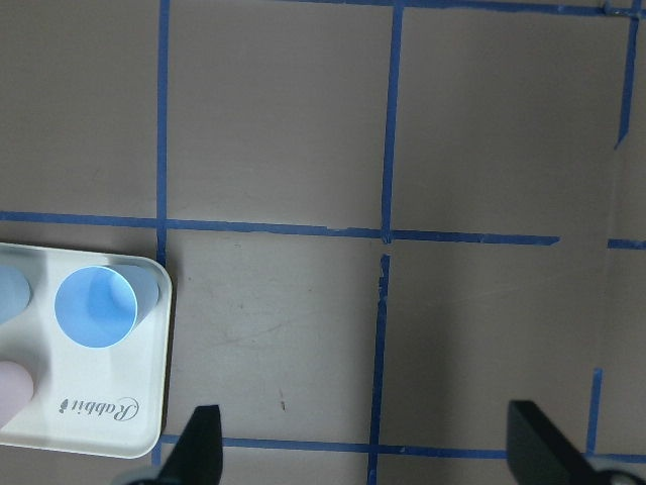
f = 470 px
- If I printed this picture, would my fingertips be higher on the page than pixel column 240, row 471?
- Yes.
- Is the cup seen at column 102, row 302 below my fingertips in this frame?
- No.
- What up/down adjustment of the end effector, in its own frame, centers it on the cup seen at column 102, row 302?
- Move the gripper 3.9 cm down.
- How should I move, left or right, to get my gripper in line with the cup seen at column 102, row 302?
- Hmm, left.
